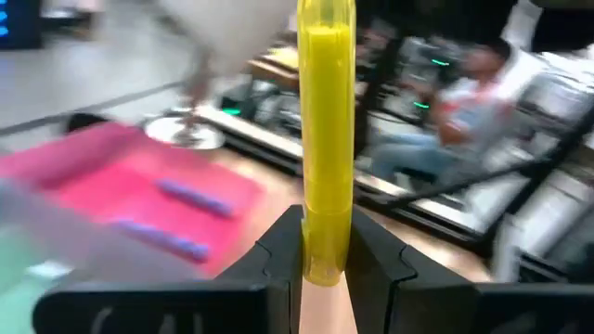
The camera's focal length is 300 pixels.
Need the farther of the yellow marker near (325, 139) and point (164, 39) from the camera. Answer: point (164, 39)
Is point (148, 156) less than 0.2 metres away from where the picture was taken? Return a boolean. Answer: false
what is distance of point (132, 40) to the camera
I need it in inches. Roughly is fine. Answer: 156 inches
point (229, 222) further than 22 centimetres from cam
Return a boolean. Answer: true
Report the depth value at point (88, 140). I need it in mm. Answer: 416 millimetres
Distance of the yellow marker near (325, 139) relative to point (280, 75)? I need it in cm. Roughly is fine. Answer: 170 centimetres
